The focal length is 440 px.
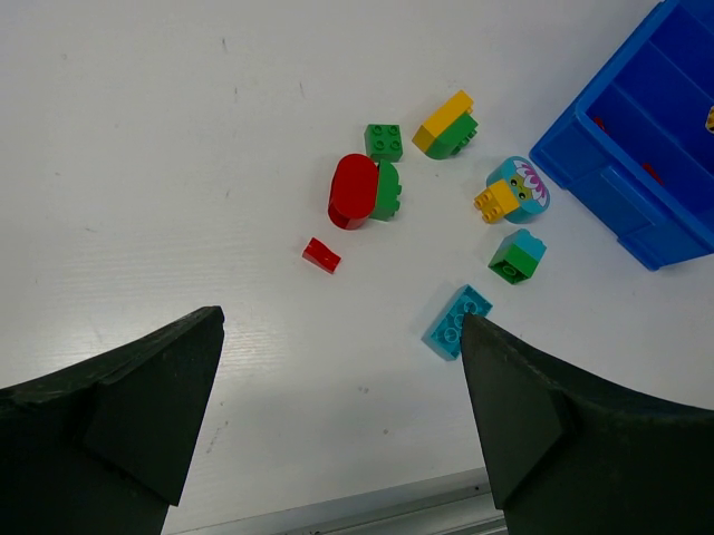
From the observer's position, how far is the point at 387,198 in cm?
39.2

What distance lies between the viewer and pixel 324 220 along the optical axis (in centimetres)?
40.8

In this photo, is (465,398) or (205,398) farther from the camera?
(465,398)

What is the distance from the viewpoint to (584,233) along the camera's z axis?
1.530ft

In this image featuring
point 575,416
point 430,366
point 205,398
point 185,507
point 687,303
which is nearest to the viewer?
point 575,416

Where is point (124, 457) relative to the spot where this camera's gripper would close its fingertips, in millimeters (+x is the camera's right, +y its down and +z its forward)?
(-41, 21, -61)

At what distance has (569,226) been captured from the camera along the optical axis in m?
0.464

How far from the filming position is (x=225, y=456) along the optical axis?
1.135 feet

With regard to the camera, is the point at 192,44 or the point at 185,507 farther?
the point at 192,44

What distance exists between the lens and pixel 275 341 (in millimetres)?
374

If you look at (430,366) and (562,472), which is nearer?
(562,472)

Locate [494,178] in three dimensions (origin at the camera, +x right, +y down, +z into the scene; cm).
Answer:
(13.8, -9.3, 43.8)

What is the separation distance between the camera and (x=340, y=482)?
0.360 m

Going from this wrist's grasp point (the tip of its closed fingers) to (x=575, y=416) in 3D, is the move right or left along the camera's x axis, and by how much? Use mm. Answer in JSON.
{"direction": "right", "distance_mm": 42}

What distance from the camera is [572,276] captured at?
451mm

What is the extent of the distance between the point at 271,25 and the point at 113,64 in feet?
0.516

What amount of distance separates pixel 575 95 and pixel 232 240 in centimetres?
42.6

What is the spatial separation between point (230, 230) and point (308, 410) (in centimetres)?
17.1

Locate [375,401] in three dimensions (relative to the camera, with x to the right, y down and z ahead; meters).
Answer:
(0.016, 0.113, 0.380)

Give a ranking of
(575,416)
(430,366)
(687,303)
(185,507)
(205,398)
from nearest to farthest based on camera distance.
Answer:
1. (575,416)
2. (205,398)
3. (185,507)
4. (430,366)
5. (687,303)

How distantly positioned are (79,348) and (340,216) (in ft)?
0.773

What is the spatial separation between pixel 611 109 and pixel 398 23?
0.807ft

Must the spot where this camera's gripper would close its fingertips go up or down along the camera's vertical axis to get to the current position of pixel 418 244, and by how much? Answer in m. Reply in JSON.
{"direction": "up", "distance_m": 0.043}

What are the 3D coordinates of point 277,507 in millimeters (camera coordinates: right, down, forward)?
(-63, 188, 345)

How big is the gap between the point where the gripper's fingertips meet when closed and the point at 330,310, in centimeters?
24.2

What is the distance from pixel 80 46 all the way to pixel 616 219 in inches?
21.63

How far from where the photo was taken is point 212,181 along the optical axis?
39.4 cm
